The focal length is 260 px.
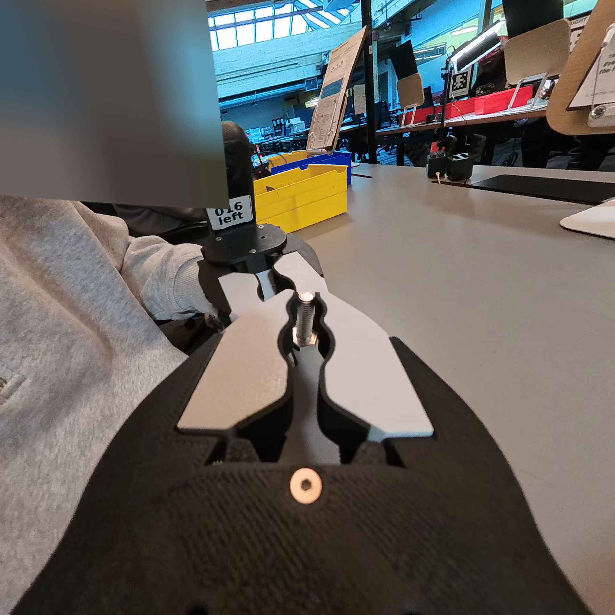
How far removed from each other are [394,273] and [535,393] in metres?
0.22

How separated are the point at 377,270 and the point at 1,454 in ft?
1.29

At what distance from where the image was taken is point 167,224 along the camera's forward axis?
1.00 metres

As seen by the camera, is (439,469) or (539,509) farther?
(539,509)

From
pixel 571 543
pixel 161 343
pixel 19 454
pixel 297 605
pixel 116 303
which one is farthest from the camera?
pixel 161 343

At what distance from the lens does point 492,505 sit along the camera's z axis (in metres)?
0.05

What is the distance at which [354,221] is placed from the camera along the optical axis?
1.936 feet

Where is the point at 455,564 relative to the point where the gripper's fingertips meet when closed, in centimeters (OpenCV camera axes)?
(2.4, 4.8, -10.4)

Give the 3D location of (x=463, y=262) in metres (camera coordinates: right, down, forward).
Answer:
(0.218, -0.063, 0.359)

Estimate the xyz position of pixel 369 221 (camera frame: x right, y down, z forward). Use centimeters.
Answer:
(13.6, -19.0, 56.9)

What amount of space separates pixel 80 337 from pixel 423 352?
1.023ft

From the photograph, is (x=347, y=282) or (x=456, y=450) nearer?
(x=456, y=450)

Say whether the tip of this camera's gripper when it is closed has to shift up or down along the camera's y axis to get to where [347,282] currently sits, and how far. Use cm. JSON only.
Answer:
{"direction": "up", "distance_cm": 3.0}

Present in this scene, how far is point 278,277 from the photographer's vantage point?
7.78 inches

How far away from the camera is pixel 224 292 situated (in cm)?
18.7

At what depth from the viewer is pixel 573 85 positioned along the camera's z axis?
1.041 ft

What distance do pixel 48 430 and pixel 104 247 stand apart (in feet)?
0.71

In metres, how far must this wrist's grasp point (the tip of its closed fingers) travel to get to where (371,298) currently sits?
0.21

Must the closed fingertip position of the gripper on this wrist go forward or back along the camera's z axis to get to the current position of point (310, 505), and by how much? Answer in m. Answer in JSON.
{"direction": "back", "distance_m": 0.097}

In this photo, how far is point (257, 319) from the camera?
104 mm

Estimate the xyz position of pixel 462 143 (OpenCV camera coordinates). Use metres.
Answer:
(1.209, -1.287, 2.019)

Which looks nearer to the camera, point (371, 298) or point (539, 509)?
point (539, 509)

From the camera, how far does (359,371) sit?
82 mm

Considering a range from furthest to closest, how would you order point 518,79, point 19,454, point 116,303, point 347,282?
point 518,79 → point 347,282 → point 116,303 → point 19,454

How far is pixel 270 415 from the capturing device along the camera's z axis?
0.07 meters

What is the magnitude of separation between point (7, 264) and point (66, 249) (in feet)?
0.21

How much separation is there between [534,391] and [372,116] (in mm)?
1808
